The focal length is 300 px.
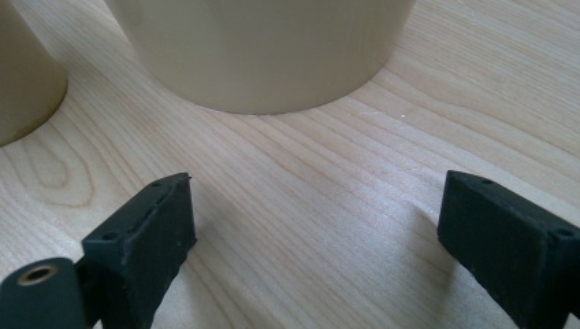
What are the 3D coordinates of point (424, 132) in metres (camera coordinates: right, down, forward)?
(0.054, -0.013, 0.119)

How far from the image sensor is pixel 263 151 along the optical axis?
11.5cm

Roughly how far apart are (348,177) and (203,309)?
65mm

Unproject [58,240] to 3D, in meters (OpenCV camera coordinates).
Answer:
(-0.078, 0.026, 0.099)

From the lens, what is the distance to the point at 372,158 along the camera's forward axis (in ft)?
0.371

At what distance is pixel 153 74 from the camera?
12.9cm

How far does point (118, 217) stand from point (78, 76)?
0.108 meters

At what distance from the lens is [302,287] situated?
0.300ft

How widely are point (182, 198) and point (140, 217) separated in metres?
0.019

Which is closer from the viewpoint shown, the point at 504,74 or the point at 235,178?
the point at 235,178

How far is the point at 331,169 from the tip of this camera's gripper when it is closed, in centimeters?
0.8

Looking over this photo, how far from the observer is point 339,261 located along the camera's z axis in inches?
3.75

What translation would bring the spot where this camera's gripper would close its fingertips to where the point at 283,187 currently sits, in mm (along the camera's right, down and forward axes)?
(-11, 2, -4)

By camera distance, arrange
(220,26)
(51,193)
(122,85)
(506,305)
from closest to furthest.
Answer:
(506,305) < (220,26) < (51,193) < (122,85)

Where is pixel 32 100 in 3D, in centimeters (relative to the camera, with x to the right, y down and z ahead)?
(-10.1, -2.5, 11.6)

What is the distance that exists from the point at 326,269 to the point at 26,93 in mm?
130

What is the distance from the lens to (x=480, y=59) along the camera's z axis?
5.44 inches

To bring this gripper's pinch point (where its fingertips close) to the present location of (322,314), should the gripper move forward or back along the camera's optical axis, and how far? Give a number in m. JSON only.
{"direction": "back", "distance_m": 0.024}

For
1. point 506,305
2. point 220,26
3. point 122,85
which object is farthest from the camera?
point 122,85

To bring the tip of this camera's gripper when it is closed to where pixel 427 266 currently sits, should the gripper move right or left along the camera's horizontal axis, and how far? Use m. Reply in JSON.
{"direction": "right", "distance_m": 0.035}

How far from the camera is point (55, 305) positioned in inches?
1.79

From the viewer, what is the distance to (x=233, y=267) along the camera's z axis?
0.094 m

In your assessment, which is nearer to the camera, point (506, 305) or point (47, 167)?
point (506, 305)

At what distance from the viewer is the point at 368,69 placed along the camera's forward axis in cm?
12.4

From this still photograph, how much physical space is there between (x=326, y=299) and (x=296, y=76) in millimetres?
75

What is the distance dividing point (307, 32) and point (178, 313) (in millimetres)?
94

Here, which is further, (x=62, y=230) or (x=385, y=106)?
(x=385, y=106)
